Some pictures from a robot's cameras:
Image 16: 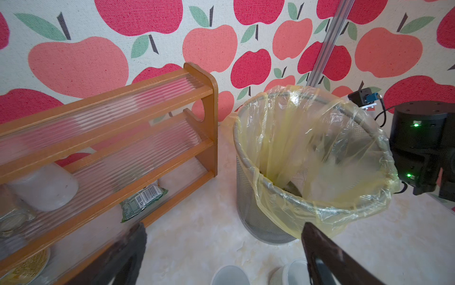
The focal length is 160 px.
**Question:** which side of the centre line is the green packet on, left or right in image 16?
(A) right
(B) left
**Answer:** B

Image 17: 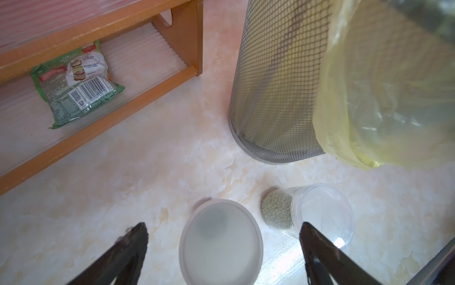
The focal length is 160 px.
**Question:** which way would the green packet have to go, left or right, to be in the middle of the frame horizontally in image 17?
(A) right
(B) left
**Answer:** A

